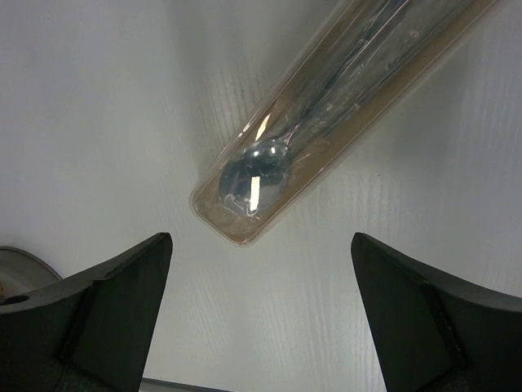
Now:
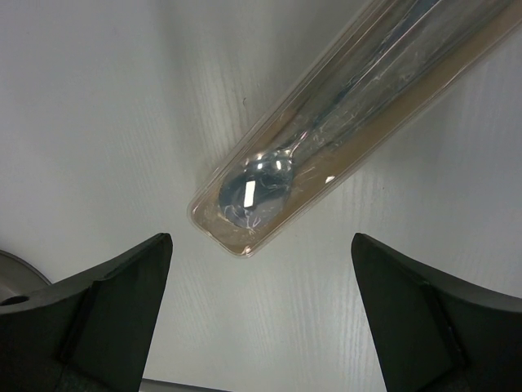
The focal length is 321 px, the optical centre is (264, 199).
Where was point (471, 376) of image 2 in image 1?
on the gripper
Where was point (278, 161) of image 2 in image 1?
[273, 147]
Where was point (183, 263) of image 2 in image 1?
[189, 257]
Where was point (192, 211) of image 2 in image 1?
[194, 200]
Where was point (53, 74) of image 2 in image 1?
[67, 76]
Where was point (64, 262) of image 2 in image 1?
[77, 259]
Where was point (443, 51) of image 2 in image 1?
[428, 34]
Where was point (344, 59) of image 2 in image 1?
[333, 46]
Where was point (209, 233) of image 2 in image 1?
[210, 223]
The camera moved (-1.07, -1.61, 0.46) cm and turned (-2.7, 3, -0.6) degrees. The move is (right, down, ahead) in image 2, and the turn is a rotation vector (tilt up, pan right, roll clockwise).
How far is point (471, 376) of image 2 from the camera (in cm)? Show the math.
Same point in image 1: it moves with the camera, so can't triangulate
Depth ≈ 6.7 cm
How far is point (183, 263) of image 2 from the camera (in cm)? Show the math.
Same point in image 1: (189, 257)
Lens distortion: small
With the camera's turn undone = (189, 257) rotated by (2.7, -3, 0.6) degrees = (171, 241)
Parallax in y = 241 − 263 = -22 px
Pixels from centre = 241 − 199 = 42 px
Depth = (focal length × move down − pixels from centre × move ahead) / parallax = (321 × (-1.61) − 42 × 0.46) / (-22) = (-516.81 − 19.32) / (-22) = -536.13 / (-22) = 24.4 cm
